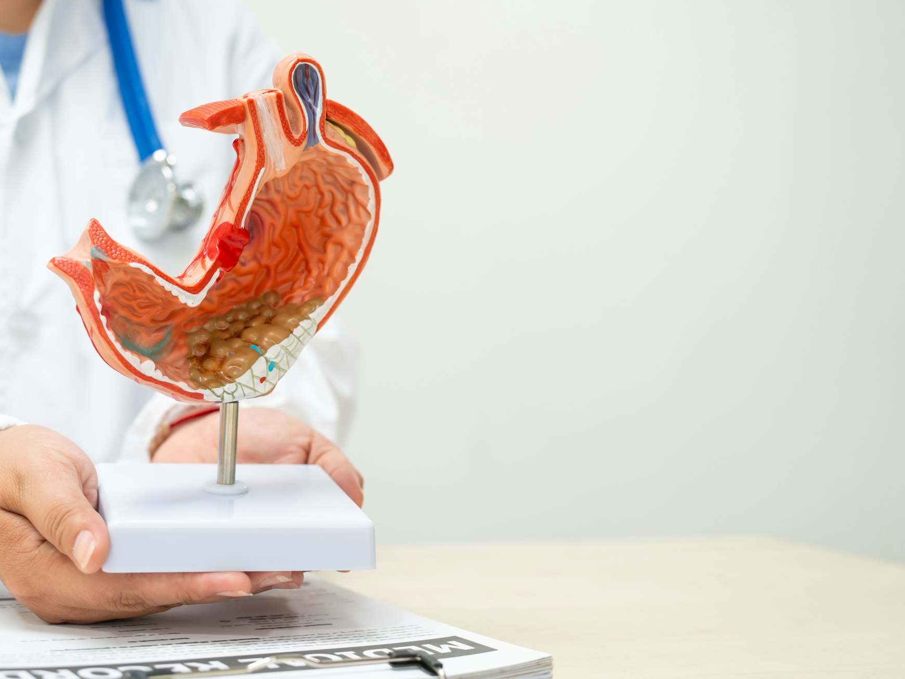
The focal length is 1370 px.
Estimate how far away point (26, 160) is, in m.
0.926
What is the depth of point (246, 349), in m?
0.668
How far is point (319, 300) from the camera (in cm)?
69.0
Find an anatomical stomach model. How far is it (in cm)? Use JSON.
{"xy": [244, 248], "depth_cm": 68.1}
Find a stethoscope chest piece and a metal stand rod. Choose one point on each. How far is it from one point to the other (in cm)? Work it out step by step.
Stethoscope chest piece: pixel (160, 199), depth ≈ 90.9 cm
Metal stand rod: pixel (227, 442), depth ≈ 66.6 cm
Offset in the image plane ≈ 15.9 cm
Depth offset = 90.9 − 66.6 = 24.3 cm
Straight-line distance = √(offset in the image plane² + depth offset²) = √(15.9² + 24.3²) = 29.0 cm
